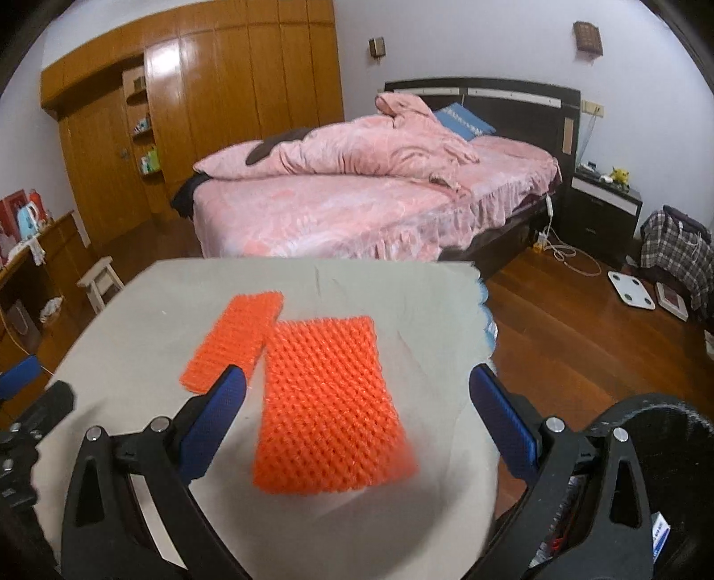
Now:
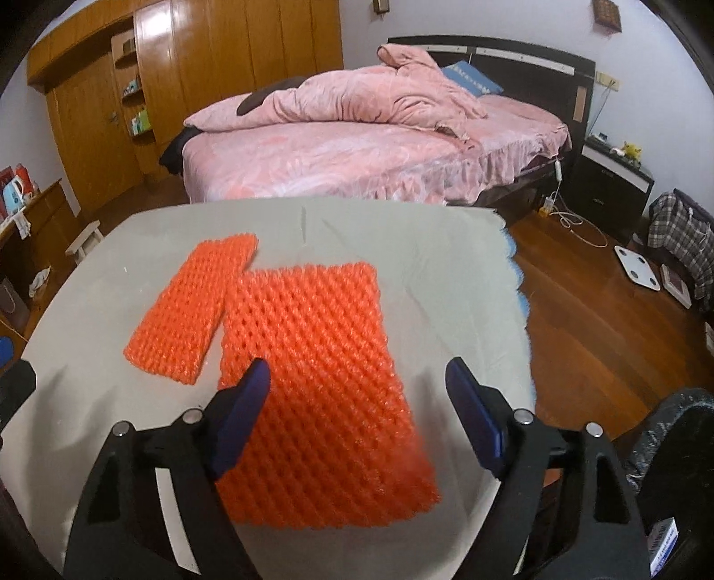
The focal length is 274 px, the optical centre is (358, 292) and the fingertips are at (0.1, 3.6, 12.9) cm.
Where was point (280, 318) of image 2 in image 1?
[307, 355]
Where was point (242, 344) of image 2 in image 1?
[280, 372]
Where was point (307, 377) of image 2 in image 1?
[327, 393]
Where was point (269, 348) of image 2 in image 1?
[300, 375]
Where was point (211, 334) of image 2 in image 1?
[253, 366]
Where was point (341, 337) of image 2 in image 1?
[350, 367]
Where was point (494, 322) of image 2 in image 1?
[465, 359]
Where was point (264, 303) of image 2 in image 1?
[295, 344]
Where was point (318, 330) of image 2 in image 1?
[334, 362]
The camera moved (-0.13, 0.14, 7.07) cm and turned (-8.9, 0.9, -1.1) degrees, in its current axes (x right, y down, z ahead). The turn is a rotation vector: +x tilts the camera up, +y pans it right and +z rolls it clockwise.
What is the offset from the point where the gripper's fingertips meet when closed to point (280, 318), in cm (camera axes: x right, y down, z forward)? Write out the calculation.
Match in image 1: (307, 355)
Lens distortion: small
Corrected for the turn = (307, 355) rotated by (8.9, -0.9, 1.1) degrees = (303, 311)
Parallax in x = 303 − 280 = 23 px
Pixels from centre = 303 − 358 = -55 px
Depth = (focal length × move right − pixels from centre × move ahead) ÷ parallax = (274 × (-0.13) − (-55) × 7.07) ÷ 23 = (-35.62 − (-388.85)) ÷ 23 = 353.23 ÷ 23 = 15.4 cm
Right of the camera ≈ -4.5 cm
Down from the camera ≈ 1.5 cm
Offset = (right, down, depth) − fingertips = (-4.5, 1.5, 15.4) − (0.1, 3.6, 12.9) = (-4.6, -2.1, 2.5) cm
If I closed now, would that point be between the fingertips? no
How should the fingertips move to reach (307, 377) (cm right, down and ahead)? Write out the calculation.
Match in image 1: (327, 393)
Lens distortion: too large to triangulate
Depth by eye ≈ 12.6 cm
Right of the camera ≈ -2.5 cm
Down from the camera ≈ 4.1 cm
Offset = (right, down, depth) − fingertips = (-2.5, 4.1, 12.6) − (0.1, 3.6, 12.9) = (-2.6, 0.5, -0.3) cm
If I closed now, would that point be between the fingertips? maybe
